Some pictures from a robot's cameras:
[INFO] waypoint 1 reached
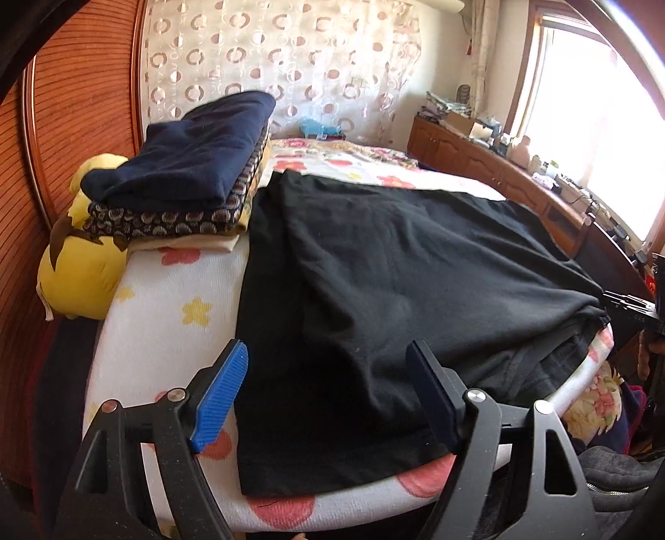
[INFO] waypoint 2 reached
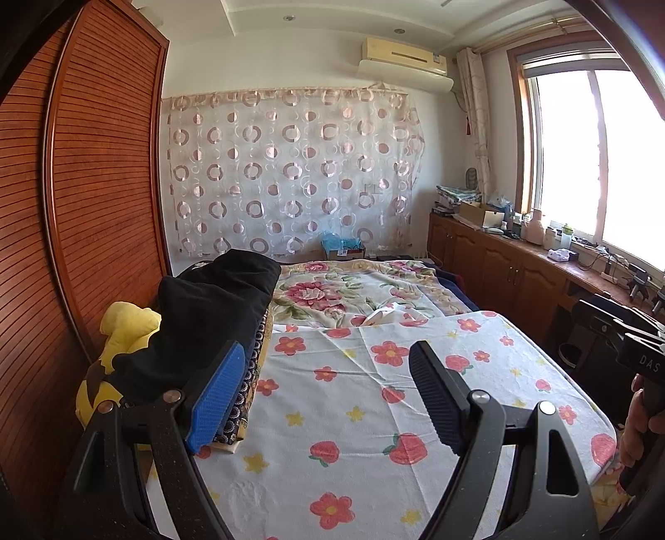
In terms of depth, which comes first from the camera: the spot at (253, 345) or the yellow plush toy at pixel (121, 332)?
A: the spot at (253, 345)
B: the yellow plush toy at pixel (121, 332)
A
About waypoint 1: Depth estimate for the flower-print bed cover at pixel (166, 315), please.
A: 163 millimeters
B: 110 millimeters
A
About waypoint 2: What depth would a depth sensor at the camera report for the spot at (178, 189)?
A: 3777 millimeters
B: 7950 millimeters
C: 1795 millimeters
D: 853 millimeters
C
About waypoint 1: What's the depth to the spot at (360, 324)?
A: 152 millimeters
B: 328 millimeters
A
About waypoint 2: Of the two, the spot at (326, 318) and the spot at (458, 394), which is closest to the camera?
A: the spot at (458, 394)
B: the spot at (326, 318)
A
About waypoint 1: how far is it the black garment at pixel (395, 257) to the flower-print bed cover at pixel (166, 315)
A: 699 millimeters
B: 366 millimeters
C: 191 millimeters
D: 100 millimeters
C
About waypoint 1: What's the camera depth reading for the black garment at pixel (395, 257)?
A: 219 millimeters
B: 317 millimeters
A
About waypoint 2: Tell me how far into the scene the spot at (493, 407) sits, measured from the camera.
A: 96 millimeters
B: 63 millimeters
B
